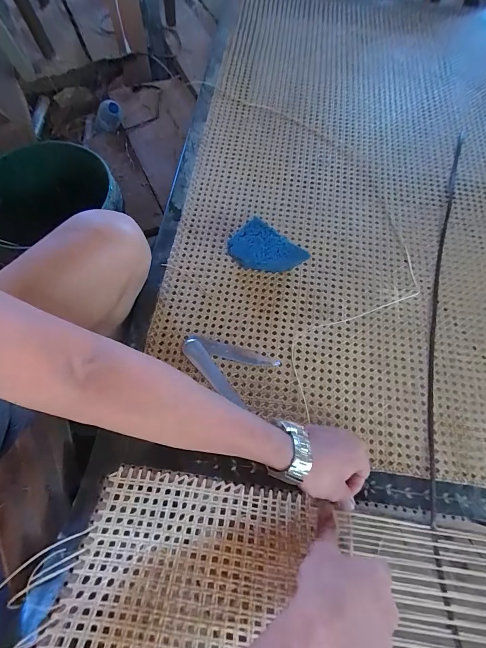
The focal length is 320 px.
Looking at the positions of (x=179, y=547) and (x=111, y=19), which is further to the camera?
(x=111, y=19)

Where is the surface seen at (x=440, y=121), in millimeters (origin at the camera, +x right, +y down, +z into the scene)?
(438, -448, 713)

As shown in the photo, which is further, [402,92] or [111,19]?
[111,19]

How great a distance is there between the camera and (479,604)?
0.364m

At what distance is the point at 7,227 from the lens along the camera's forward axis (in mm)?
847

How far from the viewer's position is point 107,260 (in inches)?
16.03

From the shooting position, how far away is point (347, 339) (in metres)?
0.511

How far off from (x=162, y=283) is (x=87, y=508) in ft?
1.097

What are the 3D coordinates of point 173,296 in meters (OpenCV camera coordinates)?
(-0.115, -0.046, 0.530)

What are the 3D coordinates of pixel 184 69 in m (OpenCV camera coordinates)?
(-0.272, -1.190, 1.501)

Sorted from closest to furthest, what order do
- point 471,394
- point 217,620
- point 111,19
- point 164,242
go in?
point 217,620
point 471,394
point 164,242
point 111,19

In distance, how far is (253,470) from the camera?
0.436 metres

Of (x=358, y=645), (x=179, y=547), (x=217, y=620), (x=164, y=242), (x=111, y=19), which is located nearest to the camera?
(x=358, y=645)

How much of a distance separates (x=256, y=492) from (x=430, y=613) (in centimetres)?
22.2

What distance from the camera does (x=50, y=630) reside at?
317mm

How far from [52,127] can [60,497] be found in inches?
55.80

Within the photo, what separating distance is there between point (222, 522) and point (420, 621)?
0.770ft

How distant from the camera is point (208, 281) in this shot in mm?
544

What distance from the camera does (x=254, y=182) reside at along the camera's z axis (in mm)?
624

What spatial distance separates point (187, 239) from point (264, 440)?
38.3 centimetres

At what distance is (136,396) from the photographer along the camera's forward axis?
0.976 feet

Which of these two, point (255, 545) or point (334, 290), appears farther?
point (334, 290)

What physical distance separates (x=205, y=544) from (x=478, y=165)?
2.779 ft
